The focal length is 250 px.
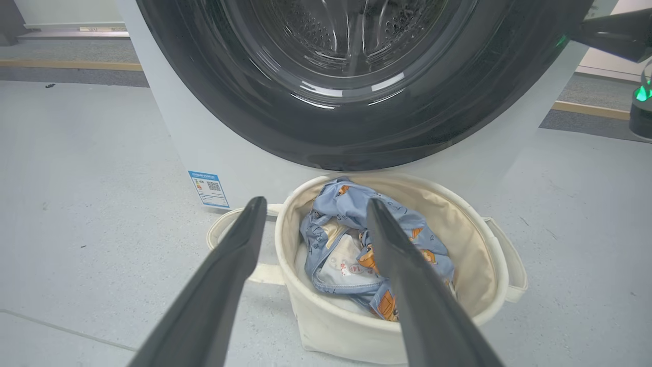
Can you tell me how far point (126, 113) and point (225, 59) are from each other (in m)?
0.938

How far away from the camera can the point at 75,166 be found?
0.739m

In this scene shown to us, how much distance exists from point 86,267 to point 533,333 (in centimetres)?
89.5

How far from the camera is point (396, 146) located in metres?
0.359

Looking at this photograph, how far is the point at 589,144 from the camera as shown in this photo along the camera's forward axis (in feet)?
3.000

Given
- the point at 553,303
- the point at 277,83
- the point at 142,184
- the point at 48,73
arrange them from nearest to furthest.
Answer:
1. the point at 277,83
2. the point at 553,303
3. the point at 142,184
4. the point at 48,73

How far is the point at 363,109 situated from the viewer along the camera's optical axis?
36.0 centimetres

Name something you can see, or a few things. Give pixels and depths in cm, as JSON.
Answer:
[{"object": "door", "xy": [356, 142], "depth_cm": 37.0}, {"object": "washer", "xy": [204, 137], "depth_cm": 44.8}]

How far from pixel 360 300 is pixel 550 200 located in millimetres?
710

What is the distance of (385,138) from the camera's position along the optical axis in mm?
358

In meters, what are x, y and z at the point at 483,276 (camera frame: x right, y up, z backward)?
(0.209, -0.129, -0.325)

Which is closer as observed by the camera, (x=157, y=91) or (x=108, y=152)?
(x=157, y=91)

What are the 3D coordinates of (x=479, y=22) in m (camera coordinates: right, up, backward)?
(0.166, 0.167, -0.261)

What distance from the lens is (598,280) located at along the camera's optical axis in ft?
1.693

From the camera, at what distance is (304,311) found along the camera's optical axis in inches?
12.72

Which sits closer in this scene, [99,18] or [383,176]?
[383,176]

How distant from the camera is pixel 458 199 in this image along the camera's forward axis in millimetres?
387

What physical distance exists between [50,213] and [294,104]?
0.728 m
